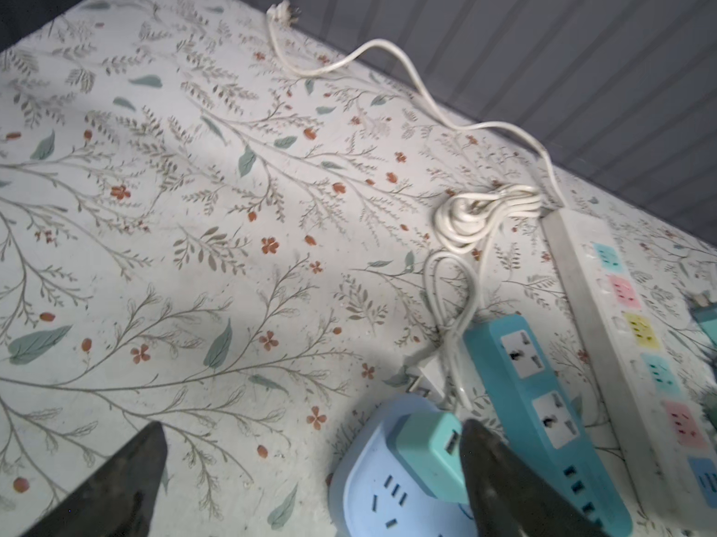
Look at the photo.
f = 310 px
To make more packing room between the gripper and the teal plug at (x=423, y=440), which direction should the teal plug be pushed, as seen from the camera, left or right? Right.
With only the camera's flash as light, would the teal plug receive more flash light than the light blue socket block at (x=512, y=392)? Yes.
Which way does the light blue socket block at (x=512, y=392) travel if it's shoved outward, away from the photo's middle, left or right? Right.
